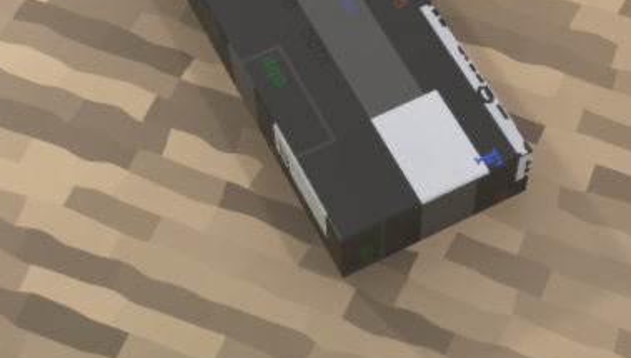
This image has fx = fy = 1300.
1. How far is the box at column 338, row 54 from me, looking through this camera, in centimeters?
The box at column 338, row 54 sits about 47.4 centimetres away.
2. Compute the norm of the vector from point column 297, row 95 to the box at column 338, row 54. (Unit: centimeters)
Around 2.3 centimetres, point to point.
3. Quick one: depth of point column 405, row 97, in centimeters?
Looks like 46.4 centimetres.
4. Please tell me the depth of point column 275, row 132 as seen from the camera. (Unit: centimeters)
Roughly 46.5 centimetres.
